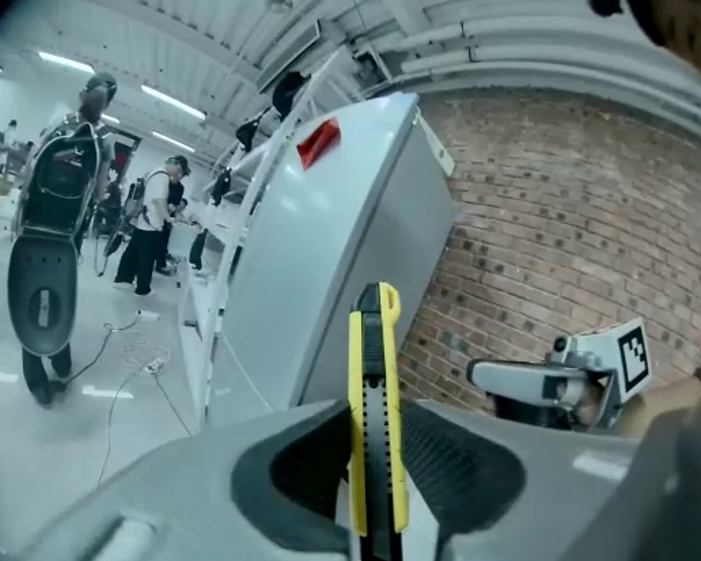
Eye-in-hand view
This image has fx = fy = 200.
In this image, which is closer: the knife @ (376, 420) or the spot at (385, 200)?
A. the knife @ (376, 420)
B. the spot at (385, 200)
A
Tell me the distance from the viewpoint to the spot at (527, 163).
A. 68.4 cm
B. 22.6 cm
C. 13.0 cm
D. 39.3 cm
A
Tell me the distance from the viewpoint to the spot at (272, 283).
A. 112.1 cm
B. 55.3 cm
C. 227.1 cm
B
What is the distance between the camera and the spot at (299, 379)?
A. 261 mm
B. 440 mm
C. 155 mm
B
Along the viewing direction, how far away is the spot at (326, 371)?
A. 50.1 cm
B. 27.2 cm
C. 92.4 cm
A
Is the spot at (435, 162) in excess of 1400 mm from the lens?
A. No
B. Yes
A
